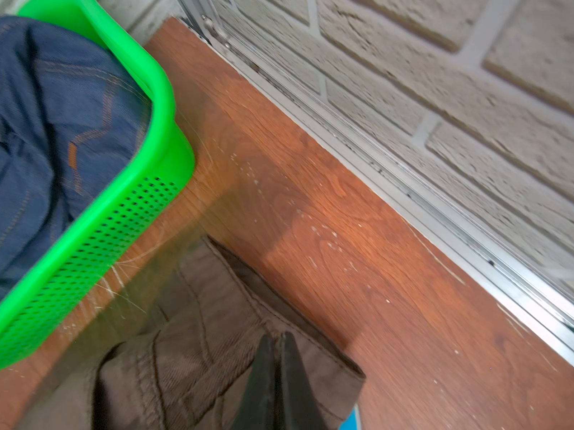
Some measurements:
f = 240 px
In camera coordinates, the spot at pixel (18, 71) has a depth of 20.8 centimeters.
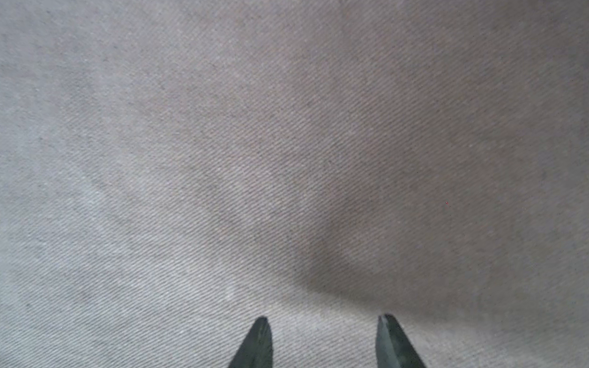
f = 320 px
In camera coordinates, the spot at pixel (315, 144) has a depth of 10.5 centimeters.
